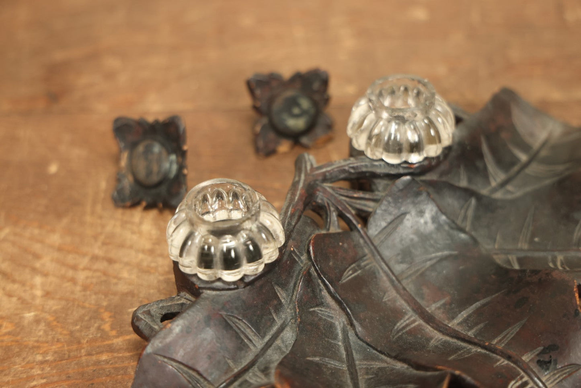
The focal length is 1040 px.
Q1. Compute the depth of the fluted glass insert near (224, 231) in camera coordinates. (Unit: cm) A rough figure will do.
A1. 44 cm

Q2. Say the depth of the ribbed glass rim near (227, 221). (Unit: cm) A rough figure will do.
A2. 45 cm

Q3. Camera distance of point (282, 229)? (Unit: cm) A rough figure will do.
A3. 45 cm

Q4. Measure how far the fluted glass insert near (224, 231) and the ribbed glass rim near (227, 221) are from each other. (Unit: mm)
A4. 5 mm

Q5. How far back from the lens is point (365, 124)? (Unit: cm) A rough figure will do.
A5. 51 cm

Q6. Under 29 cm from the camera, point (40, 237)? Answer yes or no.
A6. No

